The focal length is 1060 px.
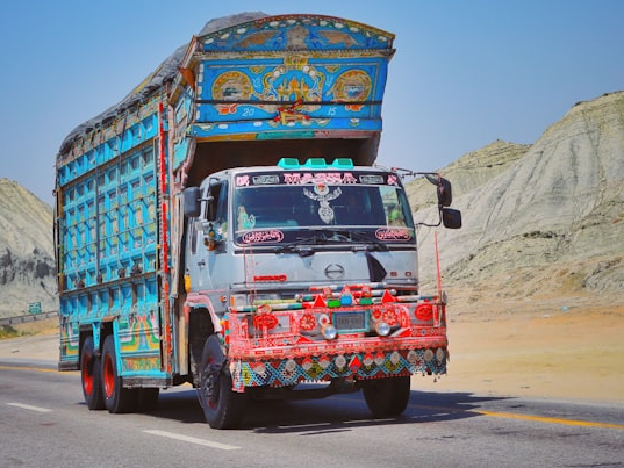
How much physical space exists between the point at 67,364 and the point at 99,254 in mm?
2471

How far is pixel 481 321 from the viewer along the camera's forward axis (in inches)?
1594

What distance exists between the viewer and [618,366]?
20.9 meters

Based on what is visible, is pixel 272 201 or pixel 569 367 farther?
pixel 569 367

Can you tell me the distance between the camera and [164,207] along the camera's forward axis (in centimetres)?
1316

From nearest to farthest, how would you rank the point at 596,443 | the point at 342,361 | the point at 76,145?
the point at 596,443 → the point at 342,361 → the point at 76,145

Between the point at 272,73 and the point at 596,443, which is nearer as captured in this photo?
the point at 596,443

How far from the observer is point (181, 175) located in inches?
502

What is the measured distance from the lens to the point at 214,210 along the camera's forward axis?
1203cm

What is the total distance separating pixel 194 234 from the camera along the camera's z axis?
492 inches

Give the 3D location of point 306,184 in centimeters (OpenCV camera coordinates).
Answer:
(-7, -57, 1204)

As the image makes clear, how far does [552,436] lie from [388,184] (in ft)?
12.0

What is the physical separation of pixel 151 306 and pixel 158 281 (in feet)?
1.49

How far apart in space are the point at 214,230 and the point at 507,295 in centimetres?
4402

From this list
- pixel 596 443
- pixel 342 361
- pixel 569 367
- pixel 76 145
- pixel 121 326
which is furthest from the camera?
pixel 569 367

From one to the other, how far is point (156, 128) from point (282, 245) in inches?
119

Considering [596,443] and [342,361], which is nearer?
[596,443]

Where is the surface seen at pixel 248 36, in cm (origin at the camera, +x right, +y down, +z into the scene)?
(-75, -231, 1236)

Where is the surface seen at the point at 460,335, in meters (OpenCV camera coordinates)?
(4.81, 3.27, 34.62)

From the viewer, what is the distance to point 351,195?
12125mm

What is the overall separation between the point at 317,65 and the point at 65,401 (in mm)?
8500

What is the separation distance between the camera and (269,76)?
12.5 meters

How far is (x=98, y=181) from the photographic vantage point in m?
15.9
